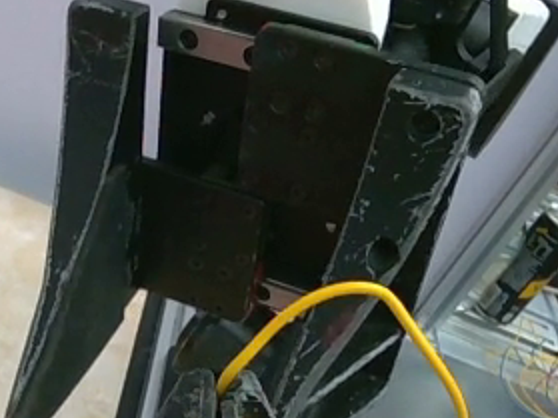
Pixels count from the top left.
Q1. How far away from the viewer does the spot at pixel [287, 265] sit? In centimeters, please.
A1. 24.8

Q2. distance camera the spot at pixel [331, 395]
In centimeters, please.
A2. 22.4

Q3. How much distance separates the camera from the spot at pixel [531, 259]? In centimeters, please.
A3. 94.3

Q4. Depth reading at the spot at pixel [461, 269]? In centimeters, please.
A4. 86.2

